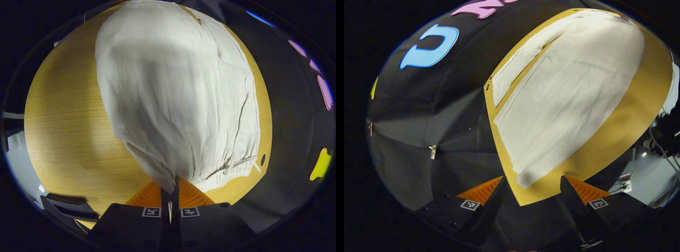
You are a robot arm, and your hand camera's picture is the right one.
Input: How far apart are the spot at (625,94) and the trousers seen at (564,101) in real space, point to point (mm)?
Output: about 115 mm
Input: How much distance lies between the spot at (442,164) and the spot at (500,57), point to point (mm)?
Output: about 806 mm
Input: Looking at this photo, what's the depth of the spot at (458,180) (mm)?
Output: about 539 mm
